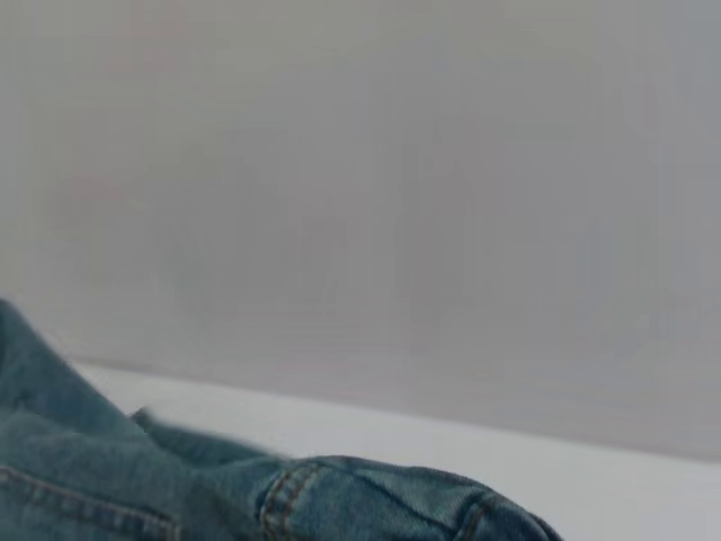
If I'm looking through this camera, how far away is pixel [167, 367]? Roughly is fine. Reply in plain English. It's about 646 mm away.
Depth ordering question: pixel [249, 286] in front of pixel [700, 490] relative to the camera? no
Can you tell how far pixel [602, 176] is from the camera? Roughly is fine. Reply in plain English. Roughly 374 mm.
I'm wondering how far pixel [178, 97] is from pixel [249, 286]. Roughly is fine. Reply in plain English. Just about 157 mm.
